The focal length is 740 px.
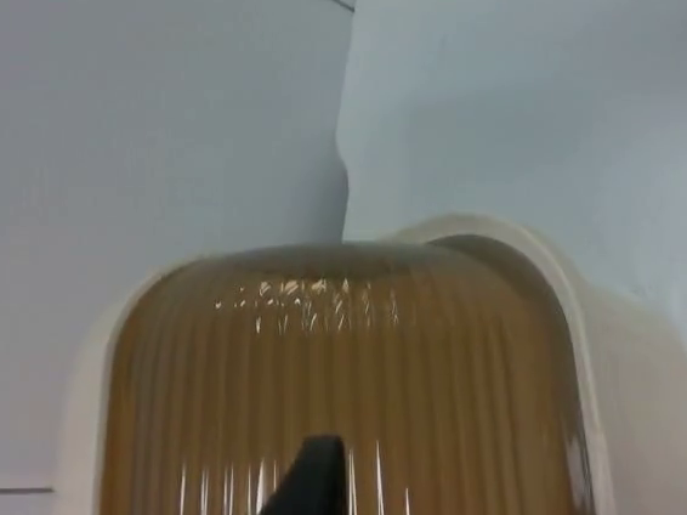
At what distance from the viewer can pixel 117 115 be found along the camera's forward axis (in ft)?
1.652

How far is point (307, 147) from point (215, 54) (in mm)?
104

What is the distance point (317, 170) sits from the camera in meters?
0.618

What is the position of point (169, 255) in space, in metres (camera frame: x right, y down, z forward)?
(-0.123, -0.001, 0.530)

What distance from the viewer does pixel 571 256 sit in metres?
0.425

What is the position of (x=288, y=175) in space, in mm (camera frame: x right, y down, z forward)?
(-44, -65, 598)

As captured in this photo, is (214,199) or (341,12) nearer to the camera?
(214,199)

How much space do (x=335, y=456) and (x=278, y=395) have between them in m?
0.150

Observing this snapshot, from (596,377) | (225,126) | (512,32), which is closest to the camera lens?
(596,377)

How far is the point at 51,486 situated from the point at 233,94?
0.982ft

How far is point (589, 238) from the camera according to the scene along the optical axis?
41.8 cm

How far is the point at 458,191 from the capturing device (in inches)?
19.77

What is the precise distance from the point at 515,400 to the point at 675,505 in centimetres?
9.9

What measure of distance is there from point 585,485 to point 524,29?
1.078ft

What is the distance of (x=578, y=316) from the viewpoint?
264 mm

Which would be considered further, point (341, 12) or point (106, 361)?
point (341, 12)

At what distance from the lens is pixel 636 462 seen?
0.271m

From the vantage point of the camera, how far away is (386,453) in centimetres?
24.2

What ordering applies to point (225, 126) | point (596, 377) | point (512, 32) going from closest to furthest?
point (596, 377), point (512, 32), point (225, 126)

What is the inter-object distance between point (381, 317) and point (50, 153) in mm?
301

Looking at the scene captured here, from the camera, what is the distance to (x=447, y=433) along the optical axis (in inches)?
9.66

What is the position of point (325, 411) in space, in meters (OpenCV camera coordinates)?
(-0.006, 0.052, 0.249)

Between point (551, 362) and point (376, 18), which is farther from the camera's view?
point (376, 18)
